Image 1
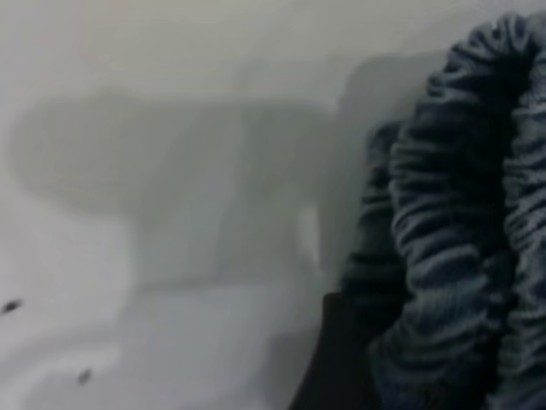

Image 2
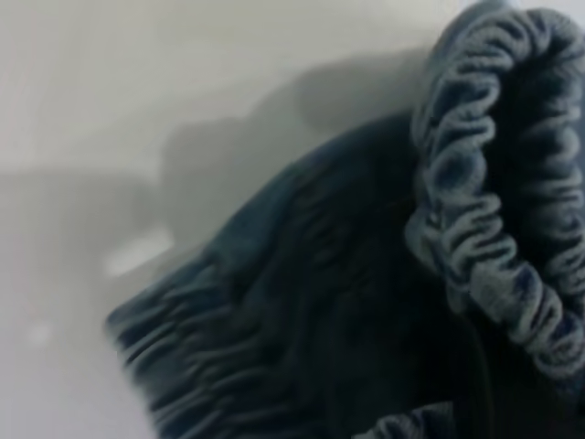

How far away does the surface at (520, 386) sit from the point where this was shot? about 0.096 m
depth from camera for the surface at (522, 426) about 0.084 m
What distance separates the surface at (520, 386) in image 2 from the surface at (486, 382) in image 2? about 0.006 m
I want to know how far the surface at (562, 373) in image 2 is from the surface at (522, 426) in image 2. about 0.022 m
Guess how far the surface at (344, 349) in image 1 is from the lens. about 0.099 m
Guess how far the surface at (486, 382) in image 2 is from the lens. about 0.099 m
